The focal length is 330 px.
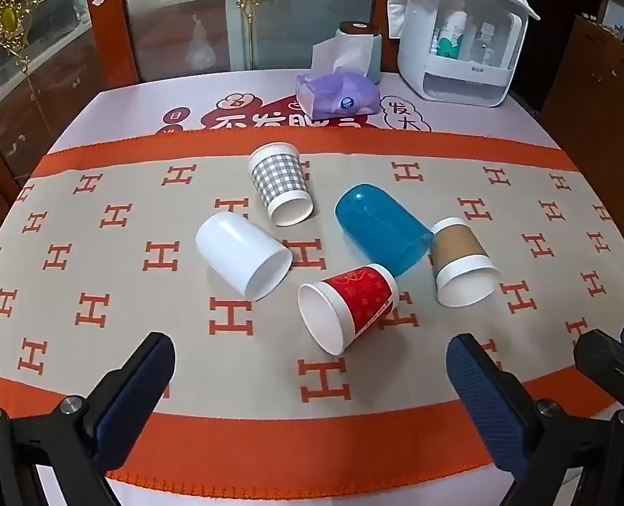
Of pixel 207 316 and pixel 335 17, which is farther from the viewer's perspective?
pixel 335 17

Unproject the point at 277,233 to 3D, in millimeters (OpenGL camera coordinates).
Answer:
(-41, 24, -398)

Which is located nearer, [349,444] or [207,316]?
[349,444]

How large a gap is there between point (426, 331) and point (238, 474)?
23.5cm

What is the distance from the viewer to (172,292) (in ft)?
1.120

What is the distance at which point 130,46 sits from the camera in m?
0.597

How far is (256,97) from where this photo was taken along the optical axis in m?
0.606

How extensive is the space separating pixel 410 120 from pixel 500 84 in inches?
10.63

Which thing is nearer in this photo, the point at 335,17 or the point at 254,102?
the point at 254,102

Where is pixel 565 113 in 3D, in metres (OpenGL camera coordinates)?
(1.692, 0.909, -1.541)

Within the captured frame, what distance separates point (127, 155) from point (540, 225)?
0.699 m

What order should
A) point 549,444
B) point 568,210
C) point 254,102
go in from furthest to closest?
point 254,102 > point 568,210 > point 549,444

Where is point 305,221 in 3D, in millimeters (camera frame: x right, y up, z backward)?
(-8, 39, -410)

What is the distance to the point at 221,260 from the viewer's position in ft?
1.044

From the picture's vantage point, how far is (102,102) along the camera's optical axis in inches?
24.39

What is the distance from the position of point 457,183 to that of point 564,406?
36.1cm

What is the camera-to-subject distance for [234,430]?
0.261 m

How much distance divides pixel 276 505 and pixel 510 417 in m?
0.248

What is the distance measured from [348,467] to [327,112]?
0.528m

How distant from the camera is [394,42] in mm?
664

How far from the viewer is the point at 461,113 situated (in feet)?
2.030

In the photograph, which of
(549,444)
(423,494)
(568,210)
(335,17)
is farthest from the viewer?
(335,17)

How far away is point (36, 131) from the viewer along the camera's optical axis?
105.6cm
